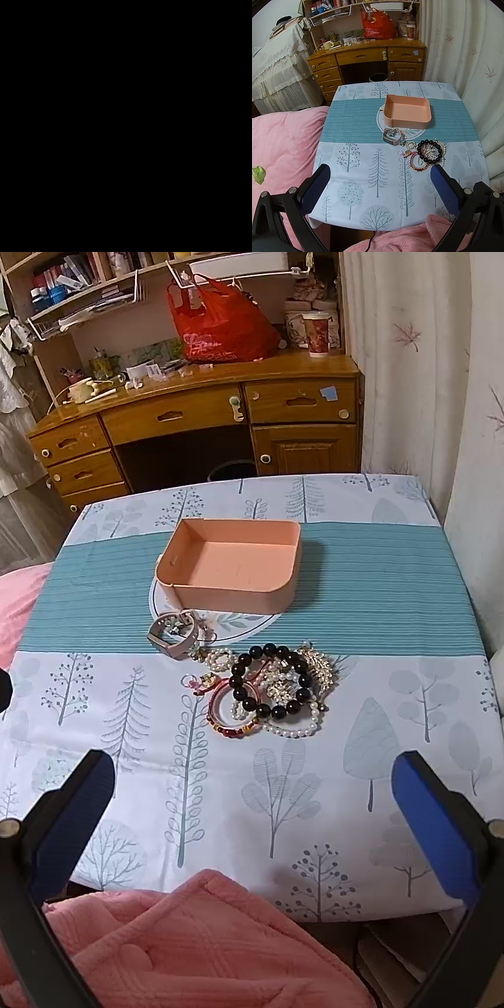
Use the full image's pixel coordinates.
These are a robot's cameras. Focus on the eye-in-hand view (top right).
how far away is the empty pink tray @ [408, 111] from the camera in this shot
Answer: 481mm
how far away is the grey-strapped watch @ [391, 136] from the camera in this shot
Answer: 422mm
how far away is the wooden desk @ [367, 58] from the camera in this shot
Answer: 982mm
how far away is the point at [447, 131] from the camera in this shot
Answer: 412mm
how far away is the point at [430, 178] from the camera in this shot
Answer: 321mm
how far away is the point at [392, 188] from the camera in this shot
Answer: 320mm
